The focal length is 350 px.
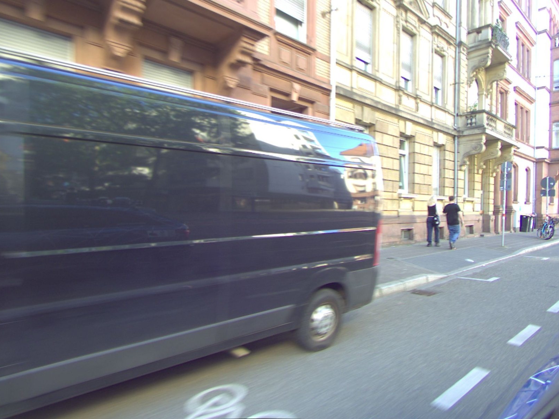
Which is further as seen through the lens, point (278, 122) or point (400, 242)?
point (400, 242)

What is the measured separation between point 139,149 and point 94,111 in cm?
36

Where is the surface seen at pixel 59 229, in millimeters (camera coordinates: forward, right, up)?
(2065, -1354, -117)

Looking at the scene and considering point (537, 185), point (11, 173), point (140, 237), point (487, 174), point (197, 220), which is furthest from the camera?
point (537, 185)

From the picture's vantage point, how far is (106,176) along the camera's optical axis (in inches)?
88.1

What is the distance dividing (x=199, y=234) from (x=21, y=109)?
138cm

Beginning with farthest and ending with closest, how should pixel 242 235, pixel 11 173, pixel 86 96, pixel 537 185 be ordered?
pixel 537 185
pixel 242 235
pixel 86 96
pixel 11 173

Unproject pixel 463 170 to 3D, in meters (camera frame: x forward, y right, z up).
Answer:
(15.95, 8.23, 1.68)

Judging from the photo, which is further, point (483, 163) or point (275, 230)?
point (483, 163)

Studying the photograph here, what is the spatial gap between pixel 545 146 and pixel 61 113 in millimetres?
30460

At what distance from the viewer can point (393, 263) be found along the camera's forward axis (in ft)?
28.2

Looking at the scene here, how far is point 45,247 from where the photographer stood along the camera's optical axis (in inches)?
79.9

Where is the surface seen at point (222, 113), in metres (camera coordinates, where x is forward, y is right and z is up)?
(2.87, -0.48, 0.77)

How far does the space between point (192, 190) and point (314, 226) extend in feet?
4.60

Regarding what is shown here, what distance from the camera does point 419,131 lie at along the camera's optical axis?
13.3 metres

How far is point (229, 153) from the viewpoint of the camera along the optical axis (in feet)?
9.51

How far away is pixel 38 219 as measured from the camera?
201 cm

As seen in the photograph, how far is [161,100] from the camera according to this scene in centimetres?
251

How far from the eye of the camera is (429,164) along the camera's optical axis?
45.9 ft

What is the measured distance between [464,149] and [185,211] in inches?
632

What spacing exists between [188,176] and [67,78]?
0.99 metres

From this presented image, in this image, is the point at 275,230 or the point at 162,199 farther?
the point at 275,230

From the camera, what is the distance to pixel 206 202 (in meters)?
2.70
